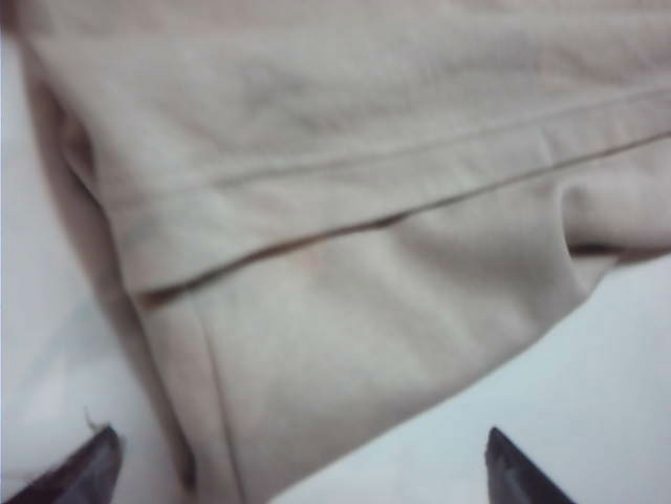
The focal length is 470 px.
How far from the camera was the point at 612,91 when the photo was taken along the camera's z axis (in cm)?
21.4

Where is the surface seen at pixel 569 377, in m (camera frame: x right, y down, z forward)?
(0.093, 0.051, 0.198)

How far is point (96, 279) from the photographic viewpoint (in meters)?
0.123

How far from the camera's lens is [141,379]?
12.7cm

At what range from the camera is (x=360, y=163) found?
0.156 meters

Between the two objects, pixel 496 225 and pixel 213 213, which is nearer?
pixel 213 213

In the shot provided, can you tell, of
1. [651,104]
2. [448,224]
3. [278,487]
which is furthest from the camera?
[651,104]

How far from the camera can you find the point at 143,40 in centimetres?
12.8

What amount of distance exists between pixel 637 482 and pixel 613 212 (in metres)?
0.124

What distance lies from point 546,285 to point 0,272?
178 millimetres

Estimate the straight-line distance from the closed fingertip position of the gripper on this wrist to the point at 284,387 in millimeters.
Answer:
45

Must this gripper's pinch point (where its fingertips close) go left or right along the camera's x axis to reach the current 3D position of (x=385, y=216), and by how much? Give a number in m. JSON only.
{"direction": "right", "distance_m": 0.023}

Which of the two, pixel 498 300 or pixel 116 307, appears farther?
pixel 498 300

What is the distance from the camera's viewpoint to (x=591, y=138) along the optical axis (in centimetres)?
20.7

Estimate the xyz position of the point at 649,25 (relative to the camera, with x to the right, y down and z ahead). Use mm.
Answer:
(145, -108, 225)

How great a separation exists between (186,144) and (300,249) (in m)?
0.045

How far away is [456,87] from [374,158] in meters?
0.045

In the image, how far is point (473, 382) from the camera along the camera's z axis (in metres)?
0.175

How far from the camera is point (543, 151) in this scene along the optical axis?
193mm

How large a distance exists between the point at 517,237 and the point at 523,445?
8.1 cm

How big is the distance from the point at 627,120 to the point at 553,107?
48 millimetres

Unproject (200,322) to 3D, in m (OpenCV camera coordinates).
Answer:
(-0.039, 0.019, 0.131)

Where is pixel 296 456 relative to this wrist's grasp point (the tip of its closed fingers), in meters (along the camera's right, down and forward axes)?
(-0.005, 0.022, 0.046)

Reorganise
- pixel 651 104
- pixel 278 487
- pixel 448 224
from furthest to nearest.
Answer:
pixel 651 104, pixel 448 224, pixel 278 487

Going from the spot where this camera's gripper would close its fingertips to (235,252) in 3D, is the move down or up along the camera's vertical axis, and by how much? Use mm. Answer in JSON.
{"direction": "up", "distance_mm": 38}

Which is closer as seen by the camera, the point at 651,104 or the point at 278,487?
the point at 278,487

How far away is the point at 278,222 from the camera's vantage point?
143 mm
